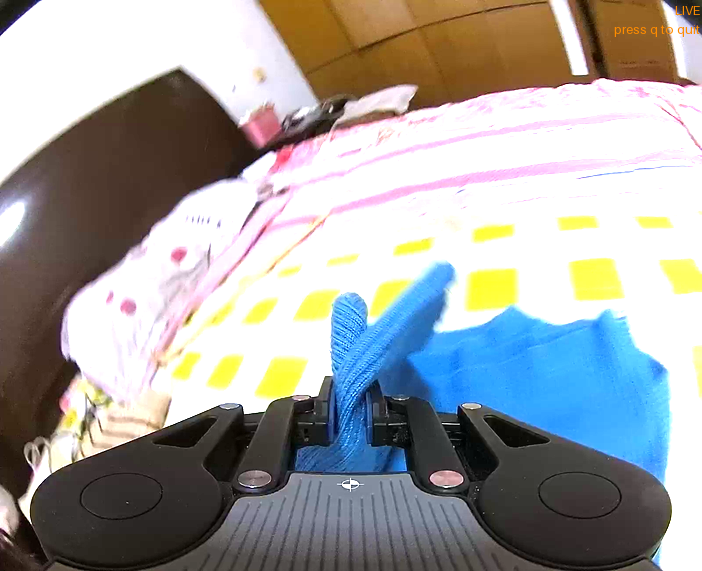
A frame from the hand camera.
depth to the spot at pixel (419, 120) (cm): 85
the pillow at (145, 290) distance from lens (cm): 55
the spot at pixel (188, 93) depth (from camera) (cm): 100
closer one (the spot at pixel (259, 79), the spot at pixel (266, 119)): spot at pixel (266, 119)
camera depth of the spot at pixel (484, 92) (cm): 154
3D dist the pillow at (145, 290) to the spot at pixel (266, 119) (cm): 110
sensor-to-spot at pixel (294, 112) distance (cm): 149
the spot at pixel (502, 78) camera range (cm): 144
